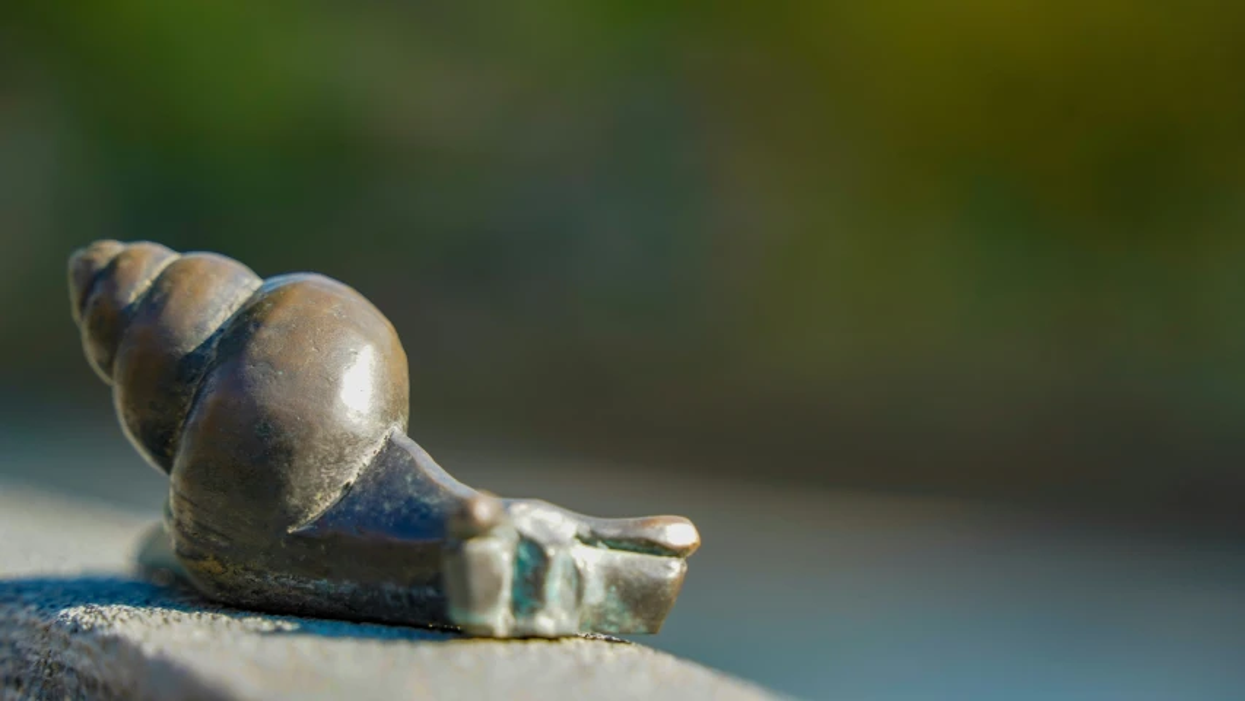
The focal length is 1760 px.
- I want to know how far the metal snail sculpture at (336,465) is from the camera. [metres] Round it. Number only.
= 0.21
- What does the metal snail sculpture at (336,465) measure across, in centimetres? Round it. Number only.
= 4
